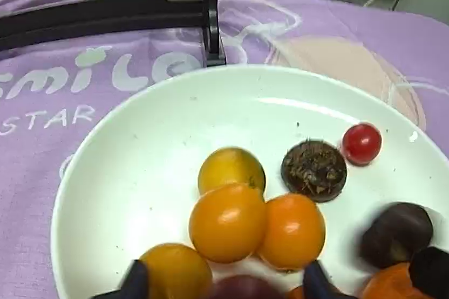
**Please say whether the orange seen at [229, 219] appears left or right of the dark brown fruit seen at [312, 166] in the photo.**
Left.

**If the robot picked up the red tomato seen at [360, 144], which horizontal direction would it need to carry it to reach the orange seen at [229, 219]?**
Left.

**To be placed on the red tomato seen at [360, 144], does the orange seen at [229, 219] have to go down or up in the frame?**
Up.

